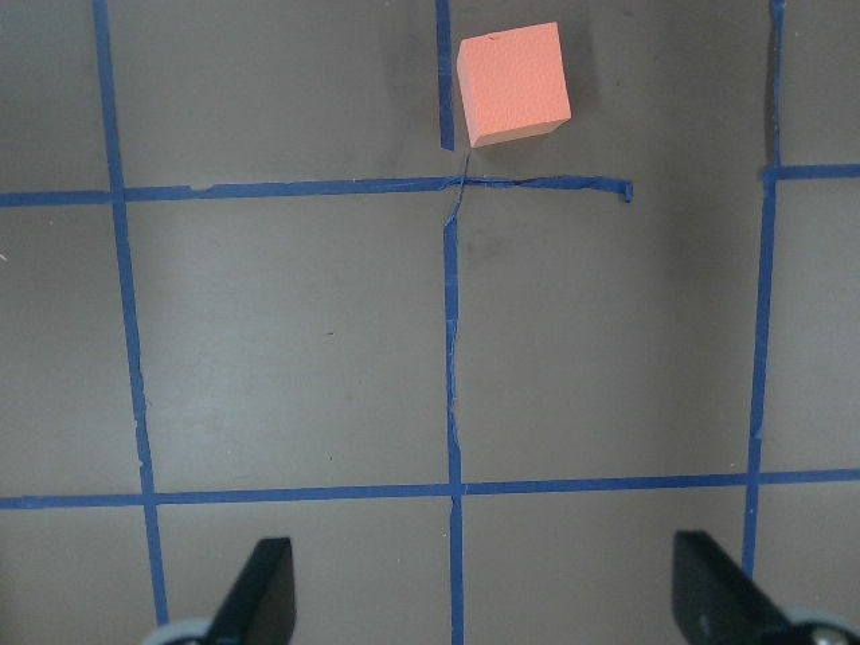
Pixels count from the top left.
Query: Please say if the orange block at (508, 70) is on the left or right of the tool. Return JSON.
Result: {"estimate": "right"}
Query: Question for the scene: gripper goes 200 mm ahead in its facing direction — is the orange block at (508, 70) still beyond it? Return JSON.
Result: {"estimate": true}
